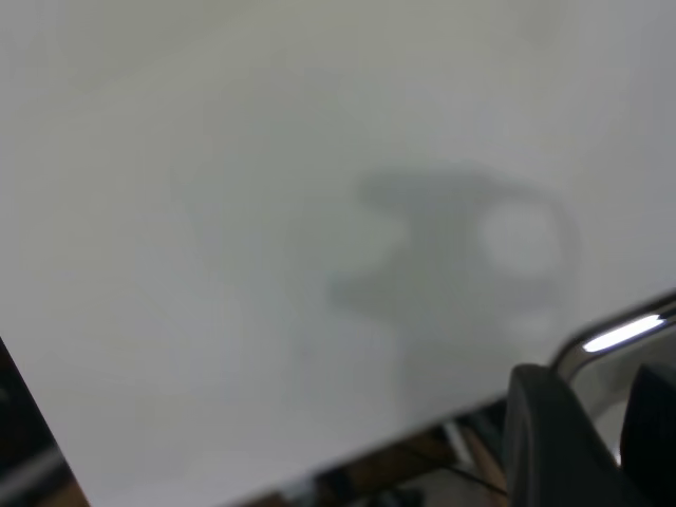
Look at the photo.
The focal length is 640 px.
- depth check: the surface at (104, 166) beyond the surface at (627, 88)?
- Yes
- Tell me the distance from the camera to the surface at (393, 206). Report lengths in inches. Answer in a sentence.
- Looking through the camera, the surface at (393, 206) is about 20.2 inches away.
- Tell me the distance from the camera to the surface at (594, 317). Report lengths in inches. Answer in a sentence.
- The surface at (594, 317) has a depth from the camera of 19.5 inches.
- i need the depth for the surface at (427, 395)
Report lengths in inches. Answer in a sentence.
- The surface at (427, 395) is at a depth of 20.7 inches.
